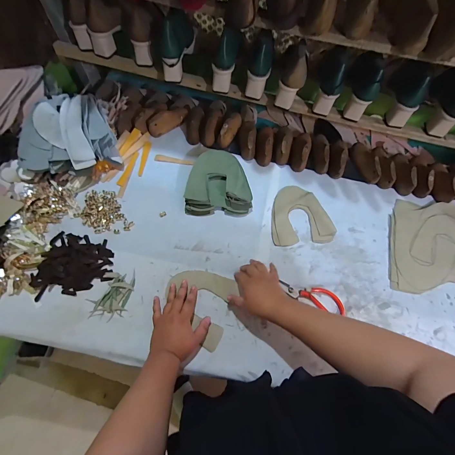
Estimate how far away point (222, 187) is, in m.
0.665
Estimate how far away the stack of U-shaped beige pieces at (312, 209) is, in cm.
68.9
